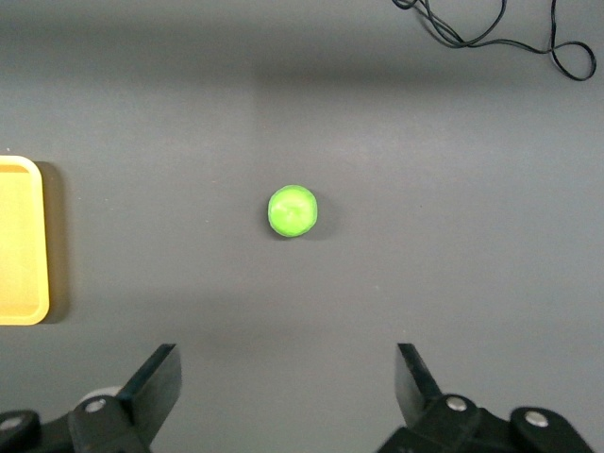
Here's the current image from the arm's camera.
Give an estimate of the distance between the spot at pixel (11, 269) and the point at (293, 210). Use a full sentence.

Measured in 3D, the distance from the spot at pixel (11, 269) to the point at (293, 210) is 484mm.

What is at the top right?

It is a thin, looped black cable.

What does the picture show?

A small bright green ball sits on a plain grey surface between a yellow tray and a black cable, with a gripper's dark fingers at the bottom.

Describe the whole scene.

A plain grey surface is seen from above with a round, bright green object near the middle. Part of a yellow tray shows at the left edge, and a tangled black cable lies at the top right. Two black gripper fingers reach in from the bottom.

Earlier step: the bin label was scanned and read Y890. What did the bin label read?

The bin label read Y890.

